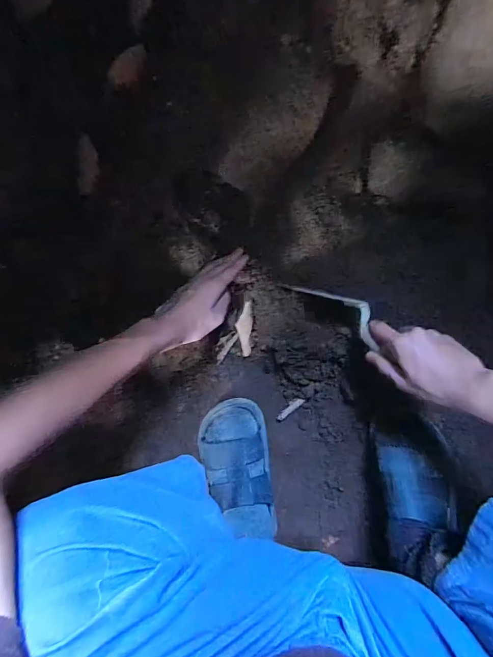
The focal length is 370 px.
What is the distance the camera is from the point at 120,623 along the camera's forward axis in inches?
8.74

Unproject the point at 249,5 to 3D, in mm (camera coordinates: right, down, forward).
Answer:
(3, -328, 379)

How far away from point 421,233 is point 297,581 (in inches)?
20.68

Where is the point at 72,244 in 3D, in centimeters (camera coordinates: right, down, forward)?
(-19.2, -9.2, 41.1)

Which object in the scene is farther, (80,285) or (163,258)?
(163,258)

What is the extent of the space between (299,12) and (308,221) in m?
0.247

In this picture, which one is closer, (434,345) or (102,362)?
(102,362)

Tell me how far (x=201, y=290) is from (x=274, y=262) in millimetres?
158

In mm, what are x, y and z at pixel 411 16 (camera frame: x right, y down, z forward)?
(202, -381, 456)

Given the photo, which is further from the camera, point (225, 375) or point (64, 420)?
point (225, 375)

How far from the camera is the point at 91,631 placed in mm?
207

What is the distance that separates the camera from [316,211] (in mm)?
566

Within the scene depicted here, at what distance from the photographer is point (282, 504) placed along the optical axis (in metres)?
0.677

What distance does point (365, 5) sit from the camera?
1.364ft

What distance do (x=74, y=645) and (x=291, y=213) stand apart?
1.719ft

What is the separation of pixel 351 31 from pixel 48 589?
1.916ft

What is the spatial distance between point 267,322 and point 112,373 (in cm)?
26.9

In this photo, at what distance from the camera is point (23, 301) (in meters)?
0.385

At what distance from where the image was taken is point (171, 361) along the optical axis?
0.567 metres

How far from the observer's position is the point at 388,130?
0.548 meters

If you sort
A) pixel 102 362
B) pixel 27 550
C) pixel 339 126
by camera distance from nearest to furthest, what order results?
pixel 27 550 < pixel 102 362 < pixel 339 126

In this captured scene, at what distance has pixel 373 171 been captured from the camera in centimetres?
57.8

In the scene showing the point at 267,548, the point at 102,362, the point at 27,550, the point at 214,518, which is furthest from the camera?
the point at 267,548
